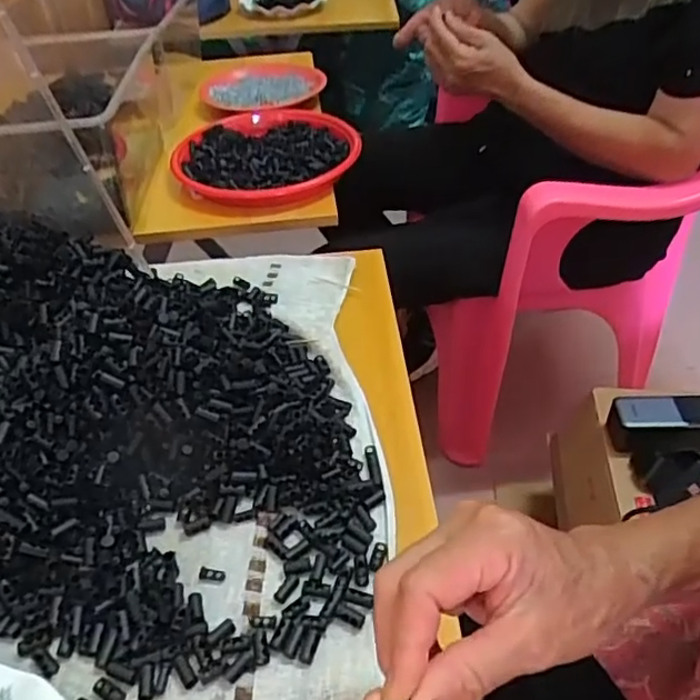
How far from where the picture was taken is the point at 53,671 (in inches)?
15.37

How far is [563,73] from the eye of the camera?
0.84m

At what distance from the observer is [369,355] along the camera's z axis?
23.85 inches

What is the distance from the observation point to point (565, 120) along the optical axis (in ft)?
2.63

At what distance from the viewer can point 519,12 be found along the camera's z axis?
0.96 m

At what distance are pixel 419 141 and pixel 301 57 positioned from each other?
28.1 cm

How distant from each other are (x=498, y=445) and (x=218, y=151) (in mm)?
777

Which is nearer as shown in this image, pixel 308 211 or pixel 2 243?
pixel 2 243

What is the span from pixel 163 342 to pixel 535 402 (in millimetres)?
903

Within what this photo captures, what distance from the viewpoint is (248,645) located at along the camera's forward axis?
1.292ft

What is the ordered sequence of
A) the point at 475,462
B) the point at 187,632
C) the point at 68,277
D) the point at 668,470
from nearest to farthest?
the point at 187,632
the point at 68,277
the point at 668,470
the point at 475,462

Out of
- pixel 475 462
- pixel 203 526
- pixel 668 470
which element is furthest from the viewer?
pixel 475 462

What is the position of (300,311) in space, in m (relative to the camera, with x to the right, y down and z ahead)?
(-0.048, -0.037, 0.634)

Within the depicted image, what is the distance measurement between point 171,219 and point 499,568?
652 millimetres

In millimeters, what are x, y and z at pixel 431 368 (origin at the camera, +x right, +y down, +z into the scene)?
(146, 33, 1164)

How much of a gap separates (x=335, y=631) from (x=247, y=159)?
1.969ft

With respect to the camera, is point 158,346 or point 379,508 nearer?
point 379,508

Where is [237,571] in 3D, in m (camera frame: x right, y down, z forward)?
(-0.075, 0.148, 0.435)

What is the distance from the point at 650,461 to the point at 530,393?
433 millimetres

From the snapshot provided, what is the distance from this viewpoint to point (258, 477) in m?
0.47

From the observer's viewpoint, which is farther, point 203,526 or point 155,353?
point 155,353

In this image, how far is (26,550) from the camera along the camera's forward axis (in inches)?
16.56

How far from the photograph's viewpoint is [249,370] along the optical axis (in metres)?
0.52
